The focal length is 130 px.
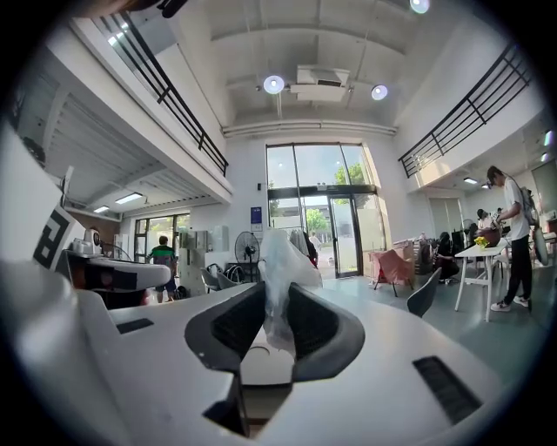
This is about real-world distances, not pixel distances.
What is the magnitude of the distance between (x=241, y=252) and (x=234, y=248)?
25.0 centimetres

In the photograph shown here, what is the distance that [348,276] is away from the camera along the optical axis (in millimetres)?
3384

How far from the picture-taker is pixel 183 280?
289.4cm

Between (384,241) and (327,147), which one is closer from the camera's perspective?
(384,241)

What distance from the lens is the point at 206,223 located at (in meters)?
3.620

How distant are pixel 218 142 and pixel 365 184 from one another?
192.03 inches

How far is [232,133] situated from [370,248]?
5673 millimetres

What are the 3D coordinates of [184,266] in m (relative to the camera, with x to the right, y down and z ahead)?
(-2.471, 1.187, 2.940)

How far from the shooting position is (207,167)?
233.9 cm

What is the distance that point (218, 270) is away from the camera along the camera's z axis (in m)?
2.031

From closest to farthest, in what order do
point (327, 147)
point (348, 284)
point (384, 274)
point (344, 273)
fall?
point (384, 274) < point (348, 284) < point (344, 273) < point (327, 147)

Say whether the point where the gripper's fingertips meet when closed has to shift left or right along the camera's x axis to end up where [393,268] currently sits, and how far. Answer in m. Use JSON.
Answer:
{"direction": "right", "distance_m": 2.077}

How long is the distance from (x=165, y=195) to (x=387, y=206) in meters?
6.692

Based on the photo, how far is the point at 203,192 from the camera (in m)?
3.442

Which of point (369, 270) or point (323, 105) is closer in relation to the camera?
point (369, 270)

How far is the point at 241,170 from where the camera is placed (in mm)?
3840

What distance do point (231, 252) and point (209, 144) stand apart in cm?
291.2

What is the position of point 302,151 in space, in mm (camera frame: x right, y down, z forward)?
(799, -2382, 4156)

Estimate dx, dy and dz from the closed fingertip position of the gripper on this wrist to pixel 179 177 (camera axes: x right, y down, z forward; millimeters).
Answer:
(-2134, -996, 2270)

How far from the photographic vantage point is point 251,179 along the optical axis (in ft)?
12.374

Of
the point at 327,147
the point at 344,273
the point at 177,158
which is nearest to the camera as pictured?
the point at 177,158

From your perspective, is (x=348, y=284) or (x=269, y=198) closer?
(x=348, y=284)

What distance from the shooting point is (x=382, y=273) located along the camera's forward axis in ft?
6.821

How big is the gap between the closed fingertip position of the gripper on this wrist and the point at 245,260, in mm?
3410

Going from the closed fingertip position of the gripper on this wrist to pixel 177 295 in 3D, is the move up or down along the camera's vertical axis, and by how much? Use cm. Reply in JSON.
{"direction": "down", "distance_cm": 178.5}

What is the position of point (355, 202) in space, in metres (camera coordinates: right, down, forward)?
(2.384, -0.575, 3.756)

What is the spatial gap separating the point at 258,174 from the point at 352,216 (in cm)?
310.4
